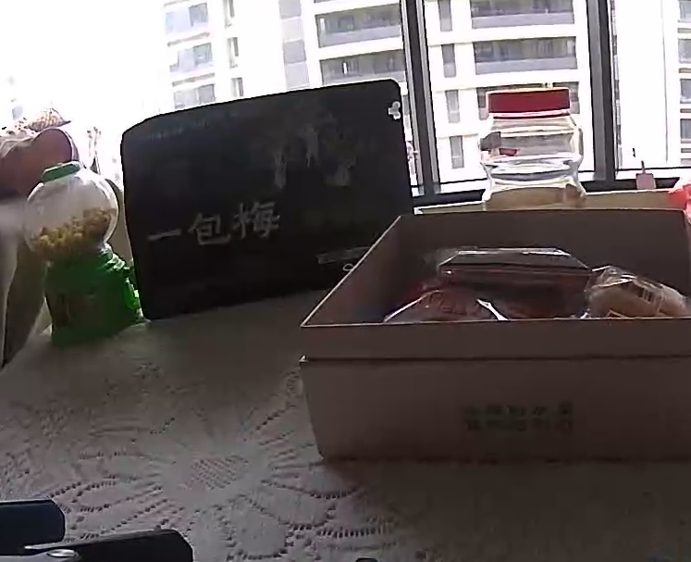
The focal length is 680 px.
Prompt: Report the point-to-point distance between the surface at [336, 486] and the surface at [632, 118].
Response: approx 2574 millimetres

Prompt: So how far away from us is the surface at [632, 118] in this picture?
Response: 2510 millimetres from the camera.

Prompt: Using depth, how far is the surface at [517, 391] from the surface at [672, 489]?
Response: ~80 millimetres

